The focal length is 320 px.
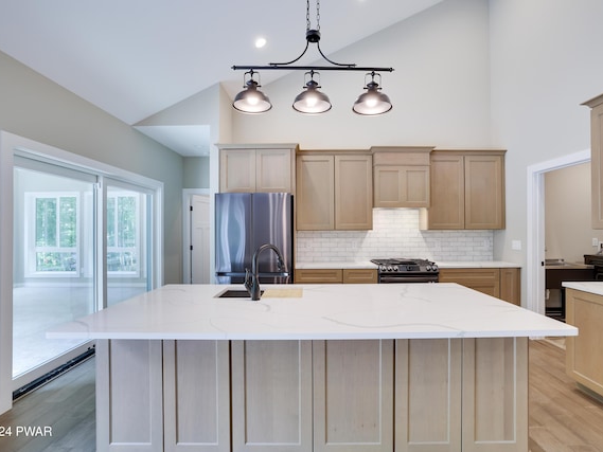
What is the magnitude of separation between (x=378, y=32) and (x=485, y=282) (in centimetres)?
369

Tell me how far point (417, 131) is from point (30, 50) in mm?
4204

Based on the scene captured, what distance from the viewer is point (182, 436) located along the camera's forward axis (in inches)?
68.3

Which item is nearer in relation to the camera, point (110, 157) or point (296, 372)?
point (296, 372)

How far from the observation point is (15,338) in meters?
2.70

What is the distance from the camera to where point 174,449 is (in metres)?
1.74

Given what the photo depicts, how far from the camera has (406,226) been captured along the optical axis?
14.8 ft

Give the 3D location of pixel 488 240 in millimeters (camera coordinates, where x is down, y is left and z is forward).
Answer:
(210, -2650, 4497)

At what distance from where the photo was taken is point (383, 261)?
4.15m

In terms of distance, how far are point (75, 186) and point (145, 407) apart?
2554mm

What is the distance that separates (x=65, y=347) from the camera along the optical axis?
3.24 metres

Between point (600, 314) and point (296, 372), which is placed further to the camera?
point (600, 314)

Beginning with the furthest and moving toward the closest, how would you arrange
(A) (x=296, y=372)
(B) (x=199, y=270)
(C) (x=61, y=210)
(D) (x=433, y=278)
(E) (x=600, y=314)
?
(B) (x=199, y=270)
(D) (x=433, y=278)
(C) (x=61, y=210)
(E) (x=600, y=314)
(A) (x=296, y=372)

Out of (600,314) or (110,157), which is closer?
(600,314)

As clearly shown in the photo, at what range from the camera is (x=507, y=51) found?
415 cm

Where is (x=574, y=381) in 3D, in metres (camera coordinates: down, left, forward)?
(1.33, -2.33, 2.68)

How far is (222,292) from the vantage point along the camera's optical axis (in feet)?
7.49

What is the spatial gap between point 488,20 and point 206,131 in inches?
167

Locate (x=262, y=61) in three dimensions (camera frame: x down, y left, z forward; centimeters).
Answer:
(-197, 46, 390)

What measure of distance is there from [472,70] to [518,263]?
9.06 feet

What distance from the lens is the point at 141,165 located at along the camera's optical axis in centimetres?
424

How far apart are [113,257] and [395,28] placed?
4840 millimetres

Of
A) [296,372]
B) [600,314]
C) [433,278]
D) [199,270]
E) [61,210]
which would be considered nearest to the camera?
[296,372]
